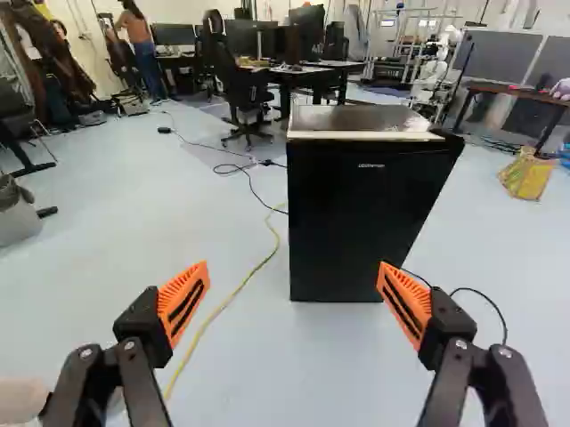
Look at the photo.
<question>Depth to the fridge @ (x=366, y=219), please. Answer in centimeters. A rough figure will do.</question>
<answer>About 69 cm</answer>
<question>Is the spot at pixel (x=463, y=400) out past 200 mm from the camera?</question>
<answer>No</answer>
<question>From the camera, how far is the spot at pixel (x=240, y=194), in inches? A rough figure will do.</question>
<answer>About 70 in</answer>
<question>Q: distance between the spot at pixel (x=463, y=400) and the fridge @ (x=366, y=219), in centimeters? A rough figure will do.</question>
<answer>About 64 cm</answer>
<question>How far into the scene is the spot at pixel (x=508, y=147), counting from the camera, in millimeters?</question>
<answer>About 2575 mm</answer>
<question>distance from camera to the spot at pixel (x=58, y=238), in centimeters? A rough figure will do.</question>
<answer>About 142 cm</answer>
